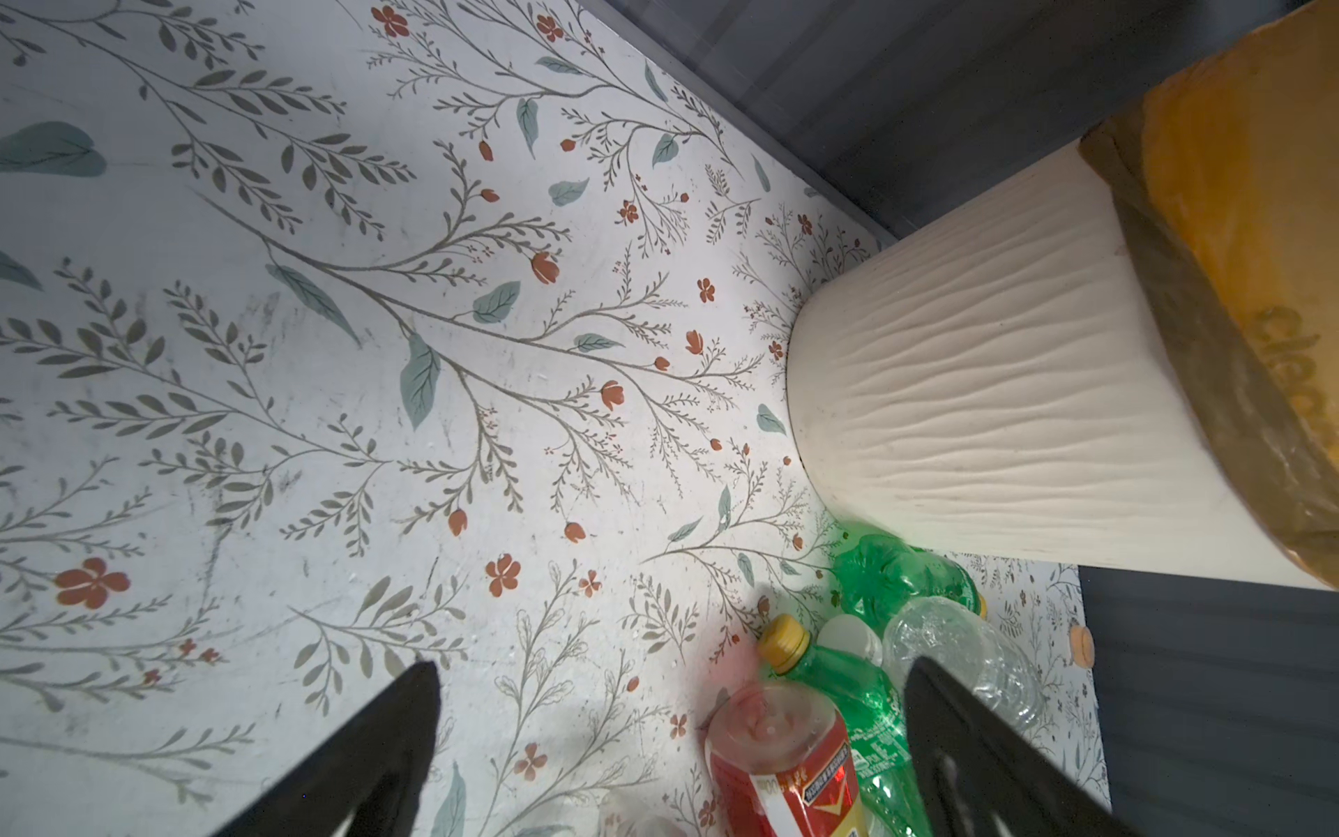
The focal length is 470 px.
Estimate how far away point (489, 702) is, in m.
0.21
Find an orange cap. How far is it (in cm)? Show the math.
Pixel: (783, 643)
Endpoints: (766, 660), (801, 624)
Apparent size = √((801 − 766)² + (660 − 624)²) = 50 px
Physical size ≈ 2.9 cm
Distance from the camera = focal length × physical size ÷ apparent size = 470 × 2.9 ÷ 50 = 27.3 cm
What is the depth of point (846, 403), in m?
0.31
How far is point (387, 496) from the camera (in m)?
0.20
